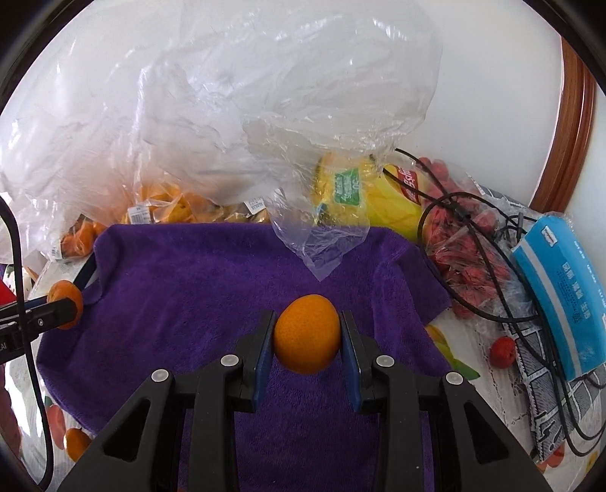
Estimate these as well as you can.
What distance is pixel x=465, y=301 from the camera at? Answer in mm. ~136 mm.
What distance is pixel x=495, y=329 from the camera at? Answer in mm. ~147 mm.
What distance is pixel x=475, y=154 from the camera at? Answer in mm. ~265 mm.
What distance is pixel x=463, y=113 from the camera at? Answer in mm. ~223 mm.
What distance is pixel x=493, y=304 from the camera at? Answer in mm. ~142 mm.
